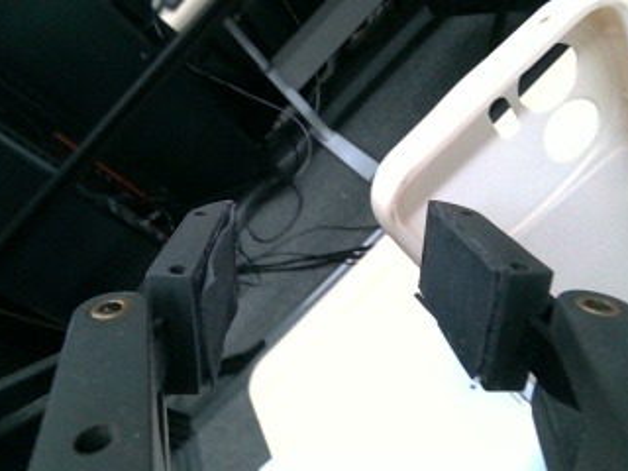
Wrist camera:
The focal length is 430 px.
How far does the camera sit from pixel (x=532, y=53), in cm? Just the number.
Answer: 10.5
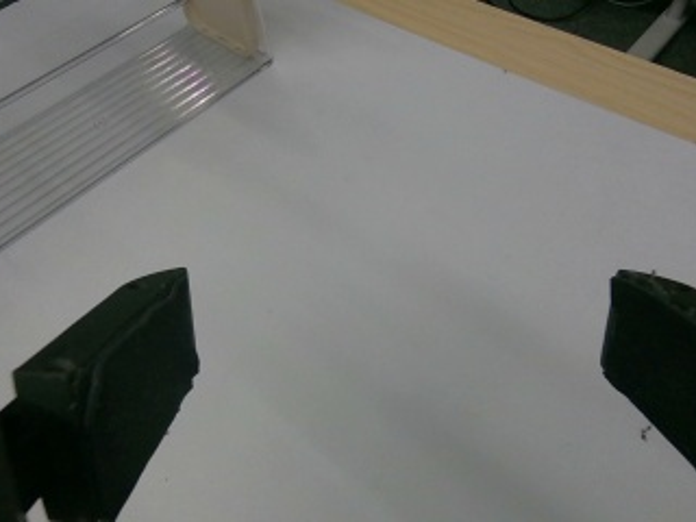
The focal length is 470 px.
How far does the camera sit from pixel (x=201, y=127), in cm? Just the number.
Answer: 32.1
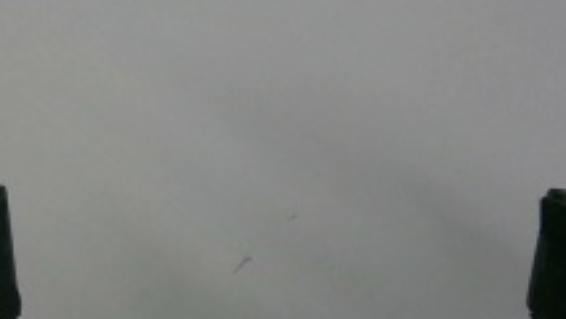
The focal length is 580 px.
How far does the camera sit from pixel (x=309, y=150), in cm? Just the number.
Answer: 17.2
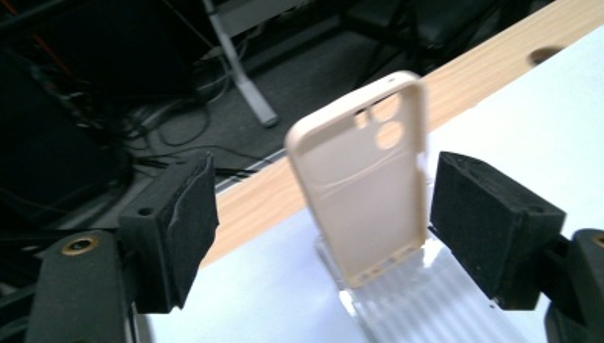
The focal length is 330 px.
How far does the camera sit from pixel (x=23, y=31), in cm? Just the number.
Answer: 68.9
